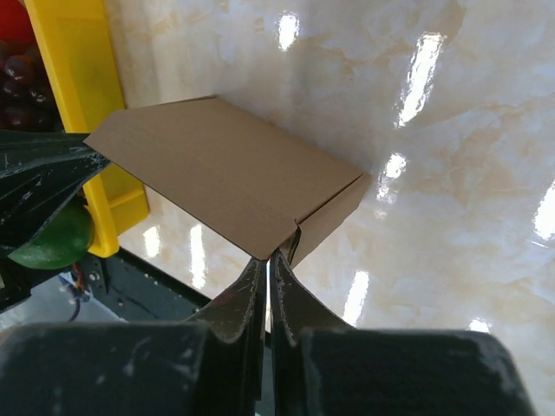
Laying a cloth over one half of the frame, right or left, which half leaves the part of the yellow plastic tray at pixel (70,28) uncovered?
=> Right.
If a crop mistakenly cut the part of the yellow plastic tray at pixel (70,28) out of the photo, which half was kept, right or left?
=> Right.
